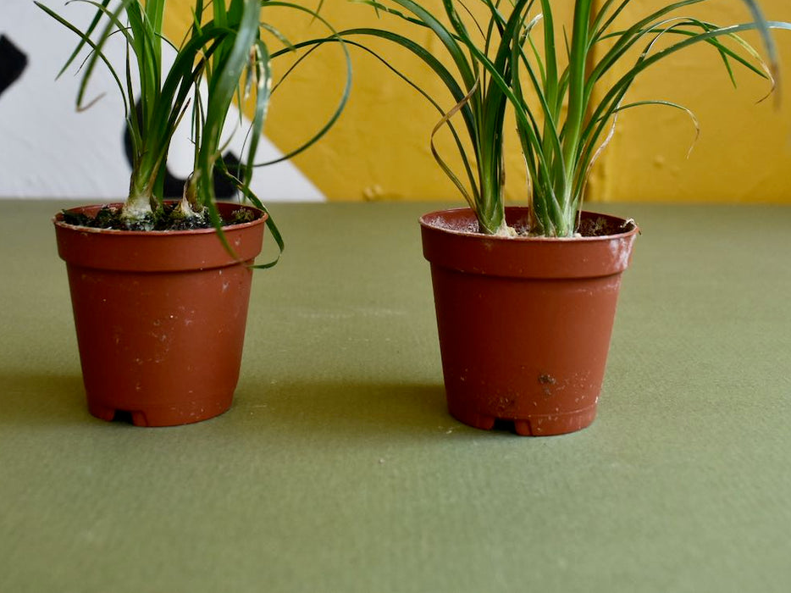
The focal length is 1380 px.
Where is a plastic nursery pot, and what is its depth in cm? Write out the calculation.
Pixel: (524, 318)
Edges: (520, 207), (528, 434)
Apparent span = √((528 − 520)² + (434 − 207)²) = 227 px
Physical span ≈ 6.2 cm
Depth = focal length × physical span / apparent span = 1380 × 6.2 / 227 = 37.7 cm
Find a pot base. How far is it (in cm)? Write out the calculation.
Pixel: (530, 421)
Edges: (449, 414), (592, 421)
Apparent span = √((592 − 449)² + (421 − 414)²) = 143 px
Physical span ≈ 4.0 cm
Depth = focal length × physical span / apparent span = 1380 × 4.0 / 143 = 38.6 cm
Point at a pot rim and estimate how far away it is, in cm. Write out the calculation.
Pixel: (157, 232)
Edges: (52, 220), (267, 220)
Apparent span = 267 − 52 = 215 px
Physical span ≈ 6.2 cm
Depth = focal length × physical span / apparent span = 1380 × 6.2 / 215 = 39.8 cm
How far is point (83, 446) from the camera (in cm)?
36.8
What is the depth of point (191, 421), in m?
0.385
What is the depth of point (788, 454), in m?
0.370
